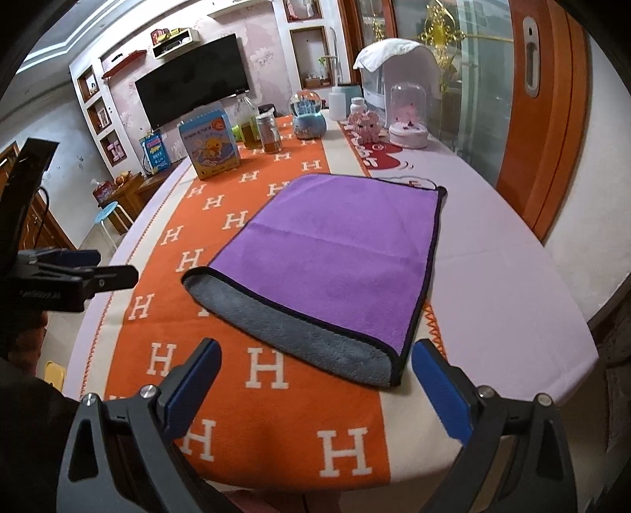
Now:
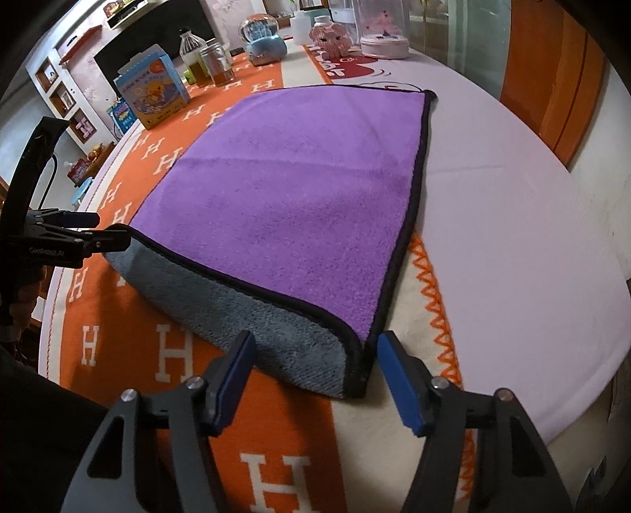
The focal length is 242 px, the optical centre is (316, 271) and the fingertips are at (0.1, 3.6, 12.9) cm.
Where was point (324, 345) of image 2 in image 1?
[378, 358]
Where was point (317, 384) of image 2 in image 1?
[374, 379]
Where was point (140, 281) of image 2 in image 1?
[234, 315]
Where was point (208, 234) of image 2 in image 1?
[294, 290]
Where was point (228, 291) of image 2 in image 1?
[315, 327]
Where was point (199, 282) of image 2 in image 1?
[292, 320]
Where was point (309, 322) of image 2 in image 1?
[369, 345]
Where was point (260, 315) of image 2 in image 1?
[338, 342]
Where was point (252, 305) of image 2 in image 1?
[333, 336]
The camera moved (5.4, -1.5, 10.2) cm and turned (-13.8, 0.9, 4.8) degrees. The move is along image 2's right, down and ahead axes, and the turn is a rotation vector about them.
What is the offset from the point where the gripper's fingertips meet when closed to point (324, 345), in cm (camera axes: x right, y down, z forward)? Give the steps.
Match in image 1: (378, 358)
Lens distortion: too large to triangulate
Depth by eye: about 11.9 cm
Right of the camera = (x - centre x) * depth / focal length = (324 - 316) * 11.9 / 242 = 0.4 cm
Down from the camera = (y - centre y) * depth / focal length = (345 - 271) * 11.9 / 242 = 3.6 cm
From the fingertips = (right, down, depth) - fingertips = (0.4, 3.6, 11.9) - (0.1, 3.6, 12.9) = (0.3, 0.0, -1.0) cm
Would closing now pinch that exact spot? yes
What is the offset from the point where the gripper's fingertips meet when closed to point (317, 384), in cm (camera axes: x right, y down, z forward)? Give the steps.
Match in image 1: (374, 379)
Lens distortion: small
With the camera's turn undone = (374, 379) rotated by (13.8, -0.9, -4.8) degrees = (372, 310)
Parallax in y = 310 - 384 = -74 px
Pixels from centre = 310 - 271 = 39 px
Depth = (focal length * move down - pixels from centre * move ahead) / parallax = (242 * (-1.5) - 39 * 10.2) / (-74) = (-363 - 397.8) / (-74) = -760.8 / (-74) = 10.3 cm
Right of the camera: about 0.0 cm
Down from the camera: about 5.2 cm
From the fingertips = (right, down, depth) - fingertips = (0.0, 5.2, 10.3) - (0.1, 3.6, 12.9) = (-0.1, 1.6, -2.6) cm
Would closing now pinch that exact spot? maybe
